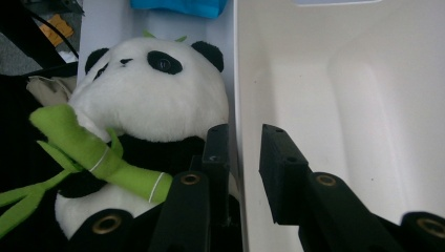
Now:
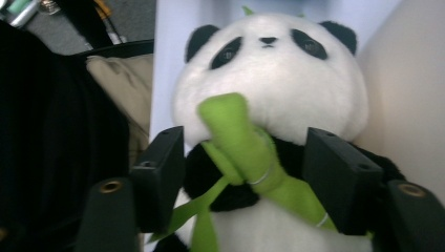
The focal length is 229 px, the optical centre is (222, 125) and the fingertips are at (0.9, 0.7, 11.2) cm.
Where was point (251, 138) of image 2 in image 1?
[74, 136]
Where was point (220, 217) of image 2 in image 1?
[81, 202]
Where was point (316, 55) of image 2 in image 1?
[168, 70]
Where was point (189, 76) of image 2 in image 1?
[76, 91]
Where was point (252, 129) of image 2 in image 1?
[79, 130]
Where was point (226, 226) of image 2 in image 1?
[86, 209]
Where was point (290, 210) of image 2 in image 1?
[129, 190]
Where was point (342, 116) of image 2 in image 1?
[186, 116]
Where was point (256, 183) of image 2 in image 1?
[92, 170]
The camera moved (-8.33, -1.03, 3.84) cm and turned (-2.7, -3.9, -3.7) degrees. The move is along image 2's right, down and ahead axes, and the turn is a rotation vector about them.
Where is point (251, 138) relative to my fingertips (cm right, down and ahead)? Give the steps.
Same point in image 1: (74, 136)
Lens distortion: small
With the camera's turn undone = (74, 136) rotated by (2.7, 3.9, 3.7) degrees = (95, 116)
Disparity in x = 95 - 251 = -156 px
Pixels from centre = 95 - 222 = -127 px
Depth = (focal length · move right - pixels from centre · move ahead) / disparity = (229 · (-8.33) - (-127) · 3.84) / (-156) = (-1907.57 - (-487.68)) / (-156) = -1419.89 / (-156) = 9.1 cm
Right of the camera = (x - centre x) · depth / focal length = (251 - 222) · 9.1 / 229 = 1.2 cm
Down from the camera = (y - centre y) · depth / focal length = (138 - 125) · 9.1 / 229 = 0.5 cm
From the fingertips = (right, down, depth) - fingertips = (1.2, 0.5, 9.1) - (0.9, 0.7, 11.2) = (0.3, -0.2, -2.1) cm
Is that point where the fingertips would close? yes
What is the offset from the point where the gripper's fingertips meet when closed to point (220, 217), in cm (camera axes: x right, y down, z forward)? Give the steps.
Same point in image 1: (81, 202)
Lens distortion: small
With the camera's turn undone = (81, 202) rotated by (2.7, 3.9, 3.7) degrees = (99, 179)
Disparity in x = 99 - 220 = -121 px
Pixels from centre = 99 - 222 = -123 px
Depth = (focal length · move right - pixels from centre · move ahead) / disparity = (229 · (-8.33) - (-123) · 3.84) / (-121) = (-1907.57 - (-472.32)) / (-121) = -1435.25 / (-121) = 11.9 cm
Right of the camera = (x - centre x) · depth / focal length = (220 - 222) · 11.9 / 229 = -0.1 cm
Down from the camera = (y - centre y) · depth / focal length = (217 - 125) · 11.9 / 229 = 4.8 cm
From the fingertips = (right, down, depth) - fingertips = (-0.1, 4.8, 11.9) - (0.9, 0.7, 11.2) = (-1.0, 4.1, 0.7) cm
Is that point where the fingertips would close? no
